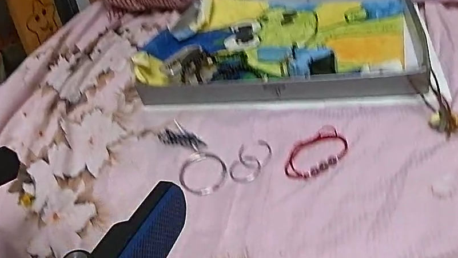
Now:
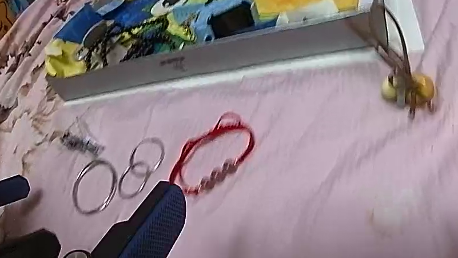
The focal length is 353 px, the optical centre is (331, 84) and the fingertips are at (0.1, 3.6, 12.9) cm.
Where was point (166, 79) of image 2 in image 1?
[258, 100]
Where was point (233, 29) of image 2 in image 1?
[322, 71]
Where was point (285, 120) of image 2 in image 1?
[367, 135]
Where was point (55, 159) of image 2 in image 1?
[155, 150]
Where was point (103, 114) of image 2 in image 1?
[201, 120]
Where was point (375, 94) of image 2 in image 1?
[424, 123]
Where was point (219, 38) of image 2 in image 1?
[314, 76]
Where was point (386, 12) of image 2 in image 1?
[432, 73]
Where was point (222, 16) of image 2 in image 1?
[320, 62]
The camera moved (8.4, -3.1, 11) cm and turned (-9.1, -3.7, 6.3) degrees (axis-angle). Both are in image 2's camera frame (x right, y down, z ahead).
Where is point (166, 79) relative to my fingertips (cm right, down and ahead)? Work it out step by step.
Match in image 1: (258, 100)
Lens distortion: too large to triangulate
Depth ≈ 26.9 cm
Right of the camera ≈ -13.6 cm
Down from the camera ≈ -0.4 cm
From the fingertips = (right, down, depth) − fingertips = (-13.6, -0.4, 26.9) − (0.1, 3.6, 12.9) = (-13.7, -4.0, 14.0) cm
Would closing now pinch that exact spot? no
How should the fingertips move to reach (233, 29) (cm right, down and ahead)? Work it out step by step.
Match in image 1: (322, 71)
Lens distortion: small
Corrected for the turn = (322, 71) rotated by (9.1, 3.7, -6.3) degrees = (340, 14)
Parallax in x = 340 − 233 = 107 px
Pixels from centre = 340 − 331 = 9 px
Depth = (focal length × move right − pixels from centre × move ahead) / parallax = (353 × 8.4 − 9 × 11) / 107 = (2965.2 − 99) / 107 = 2866.2 / 107 = 26.8 cm
Right of the camera ≈ -7.8 cm
Down from the camera ≈ -4.3 cm
From the fingertips = (right, down, depth) − fingertips = (-7.8, -4.3, 26.8) − (0.1, 3.6, 12.9) = (-7.9, -7.9, 13.9) cm
Would closing now pinch that exact spot? no
